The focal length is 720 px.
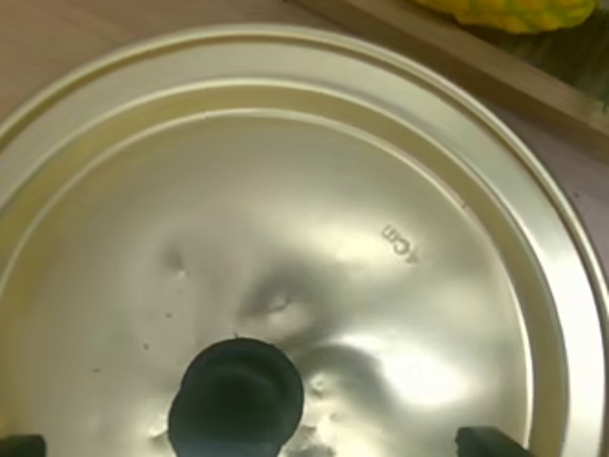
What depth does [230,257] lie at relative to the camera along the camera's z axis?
0.168 m

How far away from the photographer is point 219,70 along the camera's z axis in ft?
0.551

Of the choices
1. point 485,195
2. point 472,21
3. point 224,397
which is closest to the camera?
point 224,397

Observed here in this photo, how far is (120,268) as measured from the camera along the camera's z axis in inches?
6.81

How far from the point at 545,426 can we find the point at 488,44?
0.111 m

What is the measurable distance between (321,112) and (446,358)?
0.064m

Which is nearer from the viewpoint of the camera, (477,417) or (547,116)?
(477,417)

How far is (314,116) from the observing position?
6.66 inches

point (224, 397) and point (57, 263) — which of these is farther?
point (57, 263)

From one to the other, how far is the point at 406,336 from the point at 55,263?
87 millimetres

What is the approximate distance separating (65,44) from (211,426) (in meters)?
0.159

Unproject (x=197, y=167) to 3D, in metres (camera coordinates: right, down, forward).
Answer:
(-0.025, -0.014, 0.172)

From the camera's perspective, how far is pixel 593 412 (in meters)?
0.158

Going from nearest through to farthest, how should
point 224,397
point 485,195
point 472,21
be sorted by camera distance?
point 224,397 < point 485,195 < point 472,21

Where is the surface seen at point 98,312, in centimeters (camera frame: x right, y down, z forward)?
(-5.0, 2.1, 17.3)

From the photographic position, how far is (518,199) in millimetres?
164

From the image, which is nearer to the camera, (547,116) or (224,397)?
(224,397)

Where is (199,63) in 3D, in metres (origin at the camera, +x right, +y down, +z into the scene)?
(-0.024, -0.037, 0.168)

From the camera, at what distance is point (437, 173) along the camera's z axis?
0.544 ft

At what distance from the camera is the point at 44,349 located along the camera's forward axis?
0.176 metres

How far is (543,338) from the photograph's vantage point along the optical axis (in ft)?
0.535

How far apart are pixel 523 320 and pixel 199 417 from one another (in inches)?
3.08

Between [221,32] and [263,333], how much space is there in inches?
2.71
